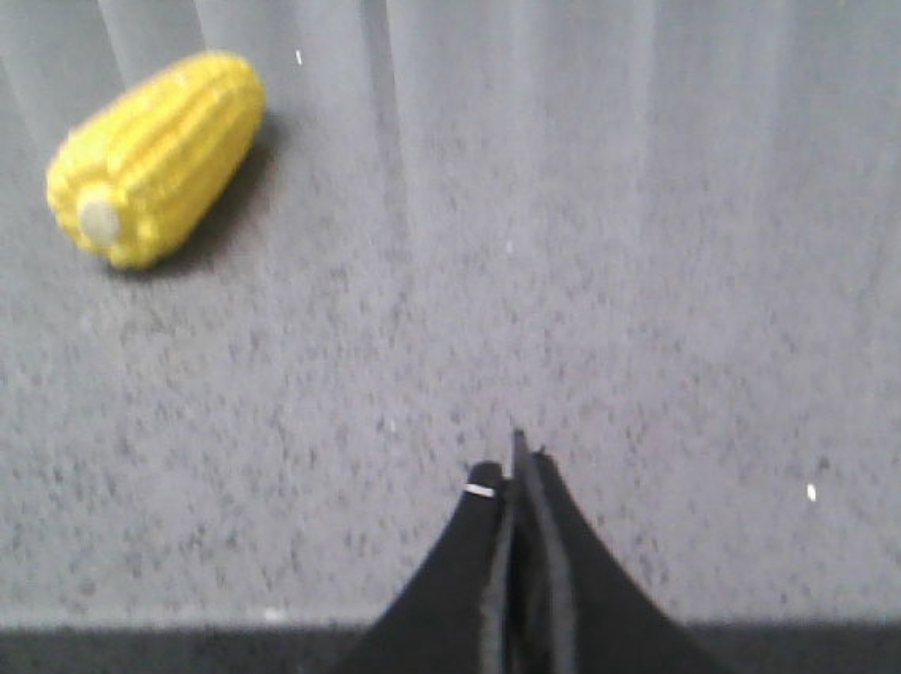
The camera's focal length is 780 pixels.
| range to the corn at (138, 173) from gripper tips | 8.5 in. |
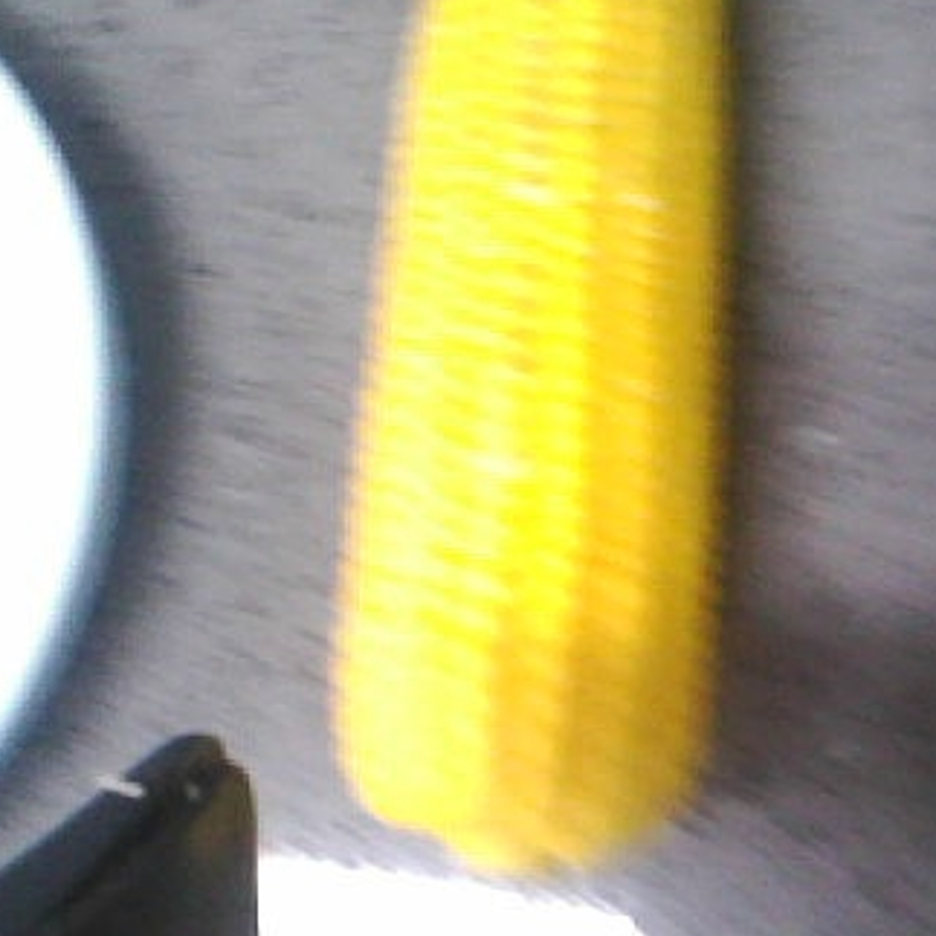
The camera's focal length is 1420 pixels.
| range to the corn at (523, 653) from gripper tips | 2.6 in. |
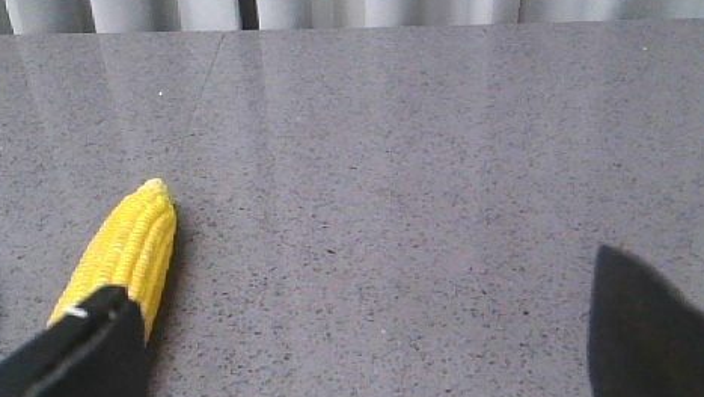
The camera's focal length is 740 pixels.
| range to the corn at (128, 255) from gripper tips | 12.6 in. |
